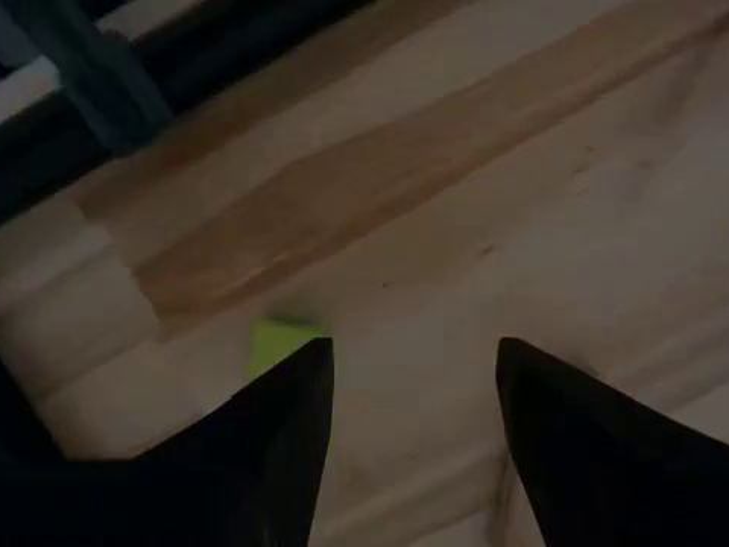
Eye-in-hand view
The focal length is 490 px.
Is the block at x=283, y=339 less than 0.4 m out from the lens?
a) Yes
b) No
a
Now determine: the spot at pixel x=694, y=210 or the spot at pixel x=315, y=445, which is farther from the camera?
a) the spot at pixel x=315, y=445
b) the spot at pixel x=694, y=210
b
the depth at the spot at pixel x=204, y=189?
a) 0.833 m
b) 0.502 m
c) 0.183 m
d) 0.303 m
c
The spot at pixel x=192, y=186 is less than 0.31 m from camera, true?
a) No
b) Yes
b
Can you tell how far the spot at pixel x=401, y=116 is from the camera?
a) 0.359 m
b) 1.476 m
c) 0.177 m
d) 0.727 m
c
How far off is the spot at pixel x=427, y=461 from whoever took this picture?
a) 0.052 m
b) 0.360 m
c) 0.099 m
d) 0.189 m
d
